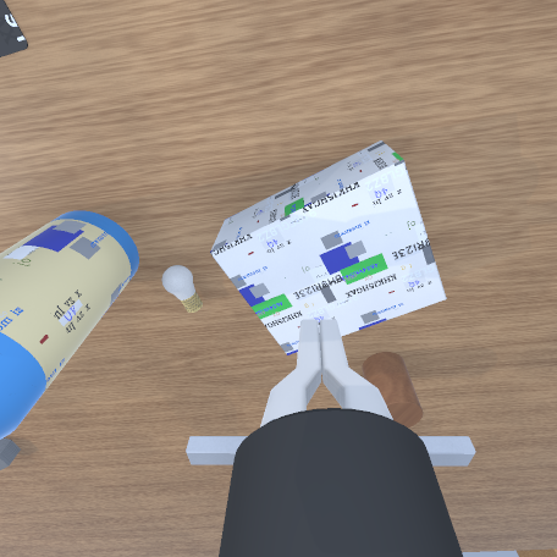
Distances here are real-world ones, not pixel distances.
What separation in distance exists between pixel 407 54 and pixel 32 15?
7.77 inches

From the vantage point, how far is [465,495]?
45.6 centimetres

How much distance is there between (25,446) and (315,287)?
0.453m

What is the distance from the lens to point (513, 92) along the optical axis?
17.3 cm

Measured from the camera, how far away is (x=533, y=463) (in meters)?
0.400

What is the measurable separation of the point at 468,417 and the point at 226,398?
10.74 inches

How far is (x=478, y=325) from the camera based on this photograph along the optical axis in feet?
0.891

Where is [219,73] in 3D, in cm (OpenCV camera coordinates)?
(-3.3, -11.5, 17.7)

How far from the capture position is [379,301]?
19.9cm

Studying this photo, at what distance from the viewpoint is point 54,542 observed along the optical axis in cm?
60.6

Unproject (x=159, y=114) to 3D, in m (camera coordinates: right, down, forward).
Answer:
(-0.070, -0.098, 0.190)

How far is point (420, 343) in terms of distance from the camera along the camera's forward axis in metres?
0.287

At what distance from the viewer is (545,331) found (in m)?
0.272

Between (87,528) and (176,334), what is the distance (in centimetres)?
52.1
